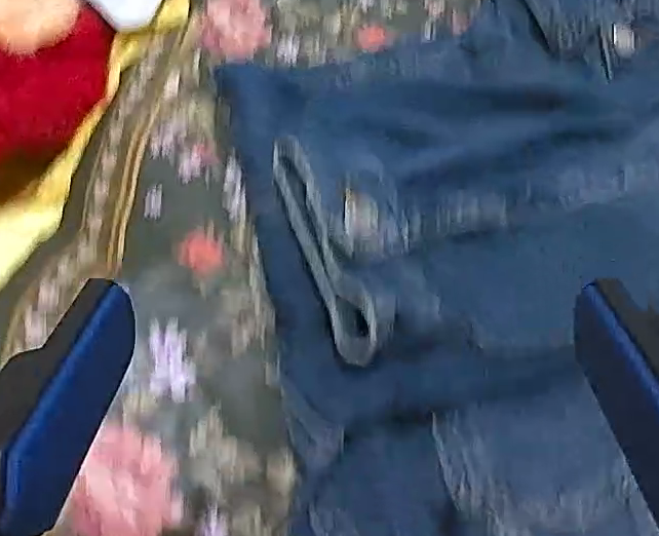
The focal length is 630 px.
The photo places pixel x=432, y=226 at a depth of 0.308m.
In camera coordinates, pixel x=404, y=275 has a depth of 0.271m.
Measured from the camera, pixel x=582, y=120 is 0.328m away.
Pixel x=3, y=521 sits 0.068m from the camera.
Straight-line distance, pixel x=48, y=234 to pixel x=404, y=275: 0.187m.
In the comparison between pixel x=48, y=234 and pixel x=138, y=462, the closer to the camera is pixel x=138, y=462.
Measured from the camera, pixel x=28, y=529 is 0.073m away.
